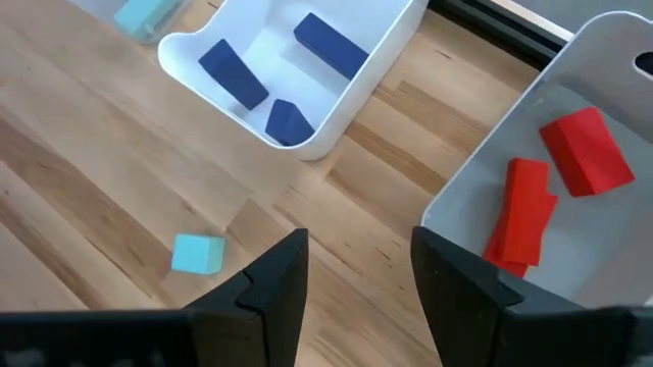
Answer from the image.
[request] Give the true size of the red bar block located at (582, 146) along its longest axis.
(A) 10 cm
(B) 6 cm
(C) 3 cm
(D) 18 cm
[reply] B
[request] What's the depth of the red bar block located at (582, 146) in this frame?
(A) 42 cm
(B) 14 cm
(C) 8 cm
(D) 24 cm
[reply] D
